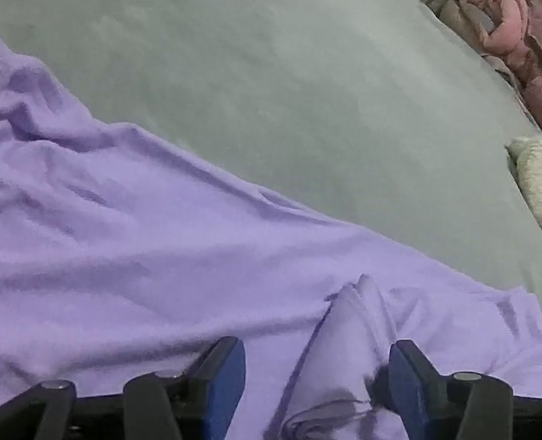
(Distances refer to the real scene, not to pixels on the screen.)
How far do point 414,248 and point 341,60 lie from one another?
0.22m

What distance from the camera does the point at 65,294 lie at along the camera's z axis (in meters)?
0.12

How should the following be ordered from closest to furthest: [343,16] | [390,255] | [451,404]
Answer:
[451,404] < [390,255] < [343,16]

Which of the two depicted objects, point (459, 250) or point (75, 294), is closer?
point (75, 294)

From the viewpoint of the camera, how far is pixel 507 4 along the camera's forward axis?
2026 mm

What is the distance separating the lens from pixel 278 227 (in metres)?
0.22

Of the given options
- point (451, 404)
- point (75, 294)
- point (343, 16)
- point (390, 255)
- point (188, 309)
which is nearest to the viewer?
point (451, 404)

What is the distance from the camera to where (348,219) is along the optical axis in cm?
27.9

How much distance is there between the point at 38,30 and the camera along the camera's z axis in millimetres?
191

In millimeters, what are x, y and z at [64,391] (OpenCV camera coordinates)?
(-39, 32, 87)

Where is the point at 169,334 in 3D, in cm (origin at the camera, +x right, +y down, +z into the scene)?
(-2.9, 3.2, 14.1)

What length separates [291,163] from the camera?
277 millimetres

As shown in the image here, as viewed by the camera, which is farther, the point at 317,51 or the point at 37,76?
the point at 317,51

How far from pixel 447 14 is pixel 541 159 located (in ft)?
6.21

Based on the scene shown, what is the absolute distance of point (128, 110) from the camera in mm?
207

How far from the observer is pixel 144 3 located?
27.3cm

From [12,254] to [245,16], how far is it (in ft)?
1.00

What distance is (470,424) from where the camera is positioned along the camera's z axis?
0.08m

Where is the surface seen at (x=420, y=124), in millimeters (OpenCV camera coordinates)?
(155, -100, 515)

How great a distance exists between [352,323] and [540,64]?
216.4 cm

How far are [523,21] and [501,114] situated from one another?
4.405 feet

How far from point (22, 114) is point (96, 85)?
7.4 cm

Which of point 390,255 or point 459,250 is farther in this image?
point 459,250
